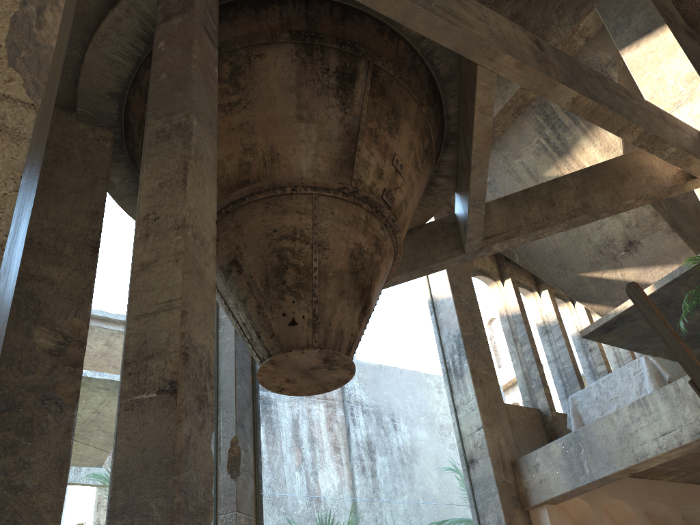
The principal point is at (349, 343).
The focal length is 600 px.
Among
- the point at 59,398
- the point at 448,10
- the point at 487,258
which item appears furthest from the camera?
the point at 487,258

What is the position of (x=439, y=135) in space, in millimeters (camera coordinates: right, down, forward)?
(927, -2153, 6196)

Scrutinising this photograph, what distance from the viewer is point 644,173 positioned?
672 cm

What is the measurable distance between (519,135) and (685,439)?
230 inches

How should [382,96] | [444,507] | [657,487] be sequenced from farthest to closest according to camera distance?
[444,507] → [657,487] → [382,96]

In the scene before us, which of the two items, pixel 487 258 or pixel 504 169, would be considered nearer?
pixel 504 169

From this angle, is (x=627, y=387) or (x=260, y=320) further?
(x=627, y=387)

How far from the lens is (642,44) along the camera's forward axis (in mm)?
7640

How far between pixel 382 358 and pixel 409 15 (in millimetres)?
23140

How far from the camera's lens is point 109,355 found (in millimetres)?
42558

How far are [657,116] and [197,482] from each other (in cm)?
606

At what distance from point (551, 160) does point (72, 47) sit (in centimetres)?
750

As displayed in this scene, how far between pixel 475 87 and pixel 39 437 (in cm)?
445

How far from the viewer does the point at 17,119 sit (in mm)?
1096

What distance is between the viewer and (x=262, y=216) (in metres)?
4.83

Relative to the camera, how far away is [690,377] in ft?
4.50

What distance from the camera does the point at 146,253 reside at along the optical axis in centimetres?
302

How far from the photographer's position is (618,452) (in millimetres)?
7368

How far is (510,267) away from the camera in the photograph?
445 inches

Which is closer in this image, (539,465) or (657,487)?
(539,465)

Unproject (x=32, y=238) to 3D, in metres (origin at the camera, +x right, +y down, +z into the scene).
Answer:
(-2.60, -0.86, 4.91)

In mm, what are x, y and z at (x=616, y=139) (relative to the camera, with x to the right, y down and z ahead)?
(4115, -3143, 9260)

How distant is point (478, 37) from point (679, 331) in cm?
770
